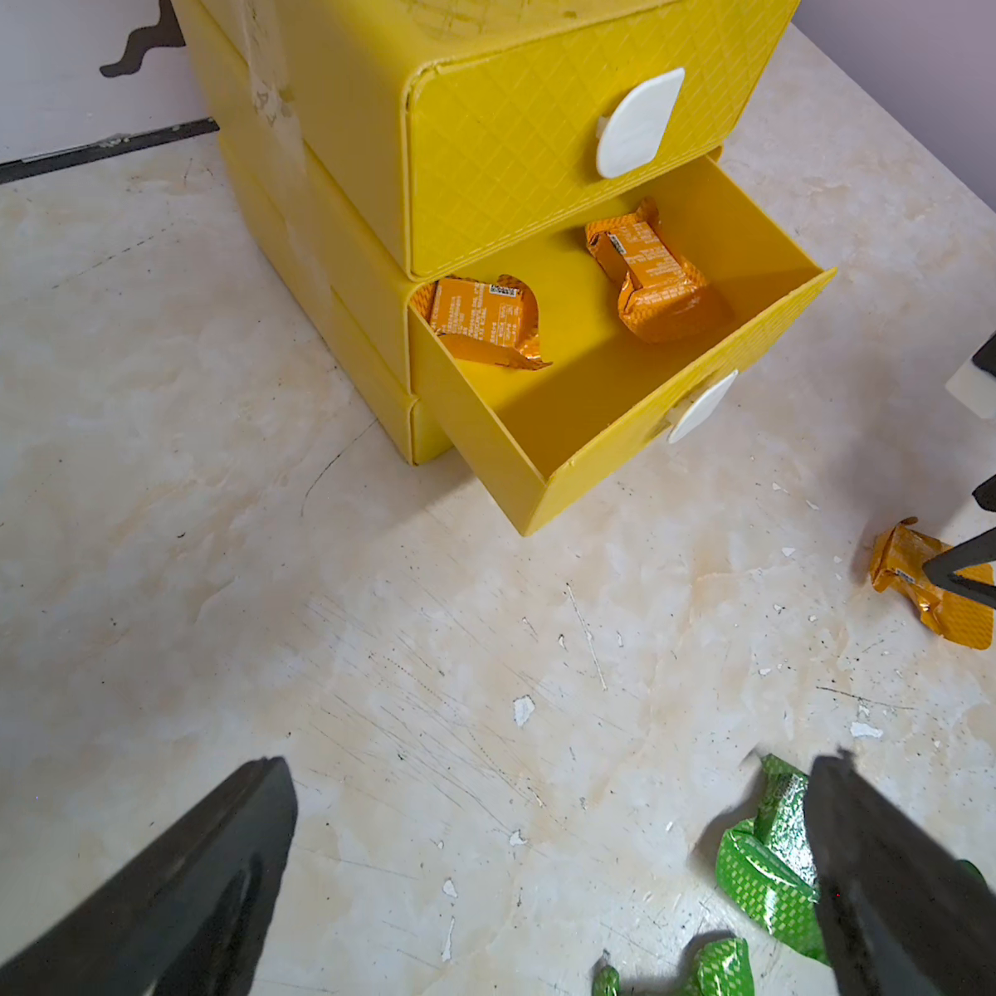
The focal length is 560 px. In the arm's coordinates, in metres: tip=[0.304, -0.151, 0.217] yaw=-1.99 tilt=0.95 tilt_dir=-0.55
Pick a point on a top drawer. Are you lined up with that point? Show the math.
Top drawer: at (449, 101)
Going straight down, the gripper lands at: (463, 785)
Gap right in the image ≈ -0.025 m
Gap up in the image ≈ 0.156 m
Image right, in the arm's axes = (cos(yaw), sin(yaw)) = (cos(-1.99), sin(-1.99)) = (-0.407, -0.913)
Image up, in the arm's axes = (-sin(yaw), cos(yaw)) = (0.913, -0.407)
Move = gap right × image right + gap up × image up = -0.025 × (-0.407, -0.913) + 0.156 × (0.913, -0.407) = (0.153, -0.041) m
Goal = tip + move = (0.304, -0.151) + (0.153, -0.041) = (0.457, -0.192) m
Length of the move = √(0.153² + (-0.041)²) = 0.158 m
Lined up (within 0.02 m)? 0.158 ≥ 0.02, so no
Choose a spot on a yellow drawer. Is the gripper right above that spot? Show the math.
Yellow drawer: at (410, 427)
Going straight down, the gripper lands at: (463, 785)
Gap right in the image ≈ -0.039 m
Gap up in the image ≈ 0.156 m
Image right, in the arm's axes = (cos(yaw), sin(yaw)) = (cos(-1.99), sin(-1.99)) = (-0.407, -0.913)
Image up, in the arm's axes = (-sin(yaw), cos(yaw)) = (0.913, -0.407)
Move = gap right × image right + gap up × image up = -0.039 × (-0.407, -0.913) + 0.156 × (0.913, -0.407) = (0.158, -0.028) m
Goal = tip + move = (0.304, -0.151) + (0.158, -0.028) = (0.462, -0.179) m
Length of the move = √(0.158² + (-0.028)²) = 0.160 m
Lined up (within 0.02 m)? 0.160 ≥ 0.02, so no
